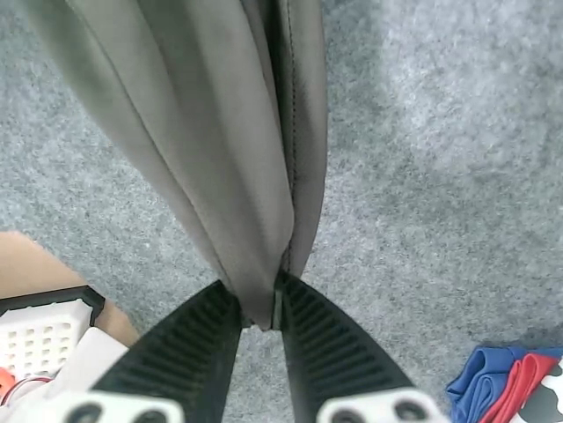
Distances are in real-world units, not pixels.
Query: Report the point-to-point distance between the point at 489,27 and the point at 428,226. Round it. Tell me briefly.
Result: Approximately 10 centimetres.
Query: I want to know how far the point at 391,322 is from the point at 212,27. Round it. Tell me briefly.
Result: Looks like 19 centimetres.
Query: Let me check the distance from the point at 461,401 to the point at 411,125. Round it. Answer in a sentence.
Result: The distance is about 18 centimetres.
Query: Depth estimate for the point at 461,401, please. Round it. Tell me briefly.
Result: 25 centimetres or so.
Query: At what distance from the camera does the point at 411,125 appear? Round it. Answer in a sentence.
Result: Its depth is about 19 centimetres.
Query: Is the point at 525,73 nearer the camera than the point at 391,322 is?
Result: Yes
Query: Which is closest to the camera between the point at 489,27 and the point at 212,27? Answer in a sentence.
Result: The point at 212,27 is in front.
